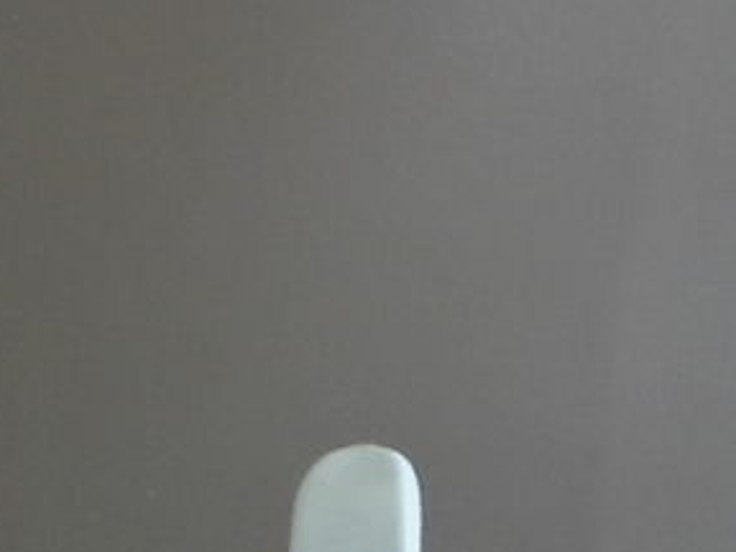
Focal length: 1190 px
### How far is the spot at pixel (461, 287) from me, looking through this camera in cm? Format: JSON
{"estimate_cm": 39.1}

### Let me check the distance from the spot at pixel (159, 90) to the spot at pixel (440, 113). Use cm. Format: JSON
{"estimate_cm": 9.4}

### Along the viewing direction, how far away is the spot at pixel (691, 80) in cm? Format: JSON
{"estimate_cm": 42.9}

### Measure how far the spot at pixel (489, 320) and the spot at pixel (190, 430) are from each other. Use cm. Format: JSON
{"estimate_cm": 10.5}

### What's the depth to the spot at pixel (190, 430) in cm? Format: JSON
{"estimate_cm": 35.5}

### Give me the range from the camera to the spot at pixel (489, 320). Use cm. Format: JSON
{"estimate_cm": 39.3}

